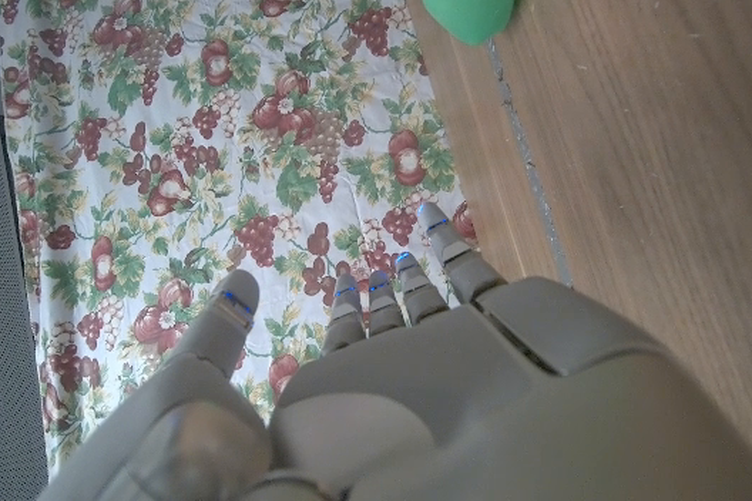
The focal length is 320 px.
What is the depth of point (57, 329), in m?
0.587
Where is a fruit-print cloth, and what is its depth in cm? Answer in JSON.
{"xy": [227, 140], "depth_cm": 60.9}
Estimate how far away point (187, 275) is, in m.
0.582
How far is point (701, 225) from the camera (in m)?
0.147
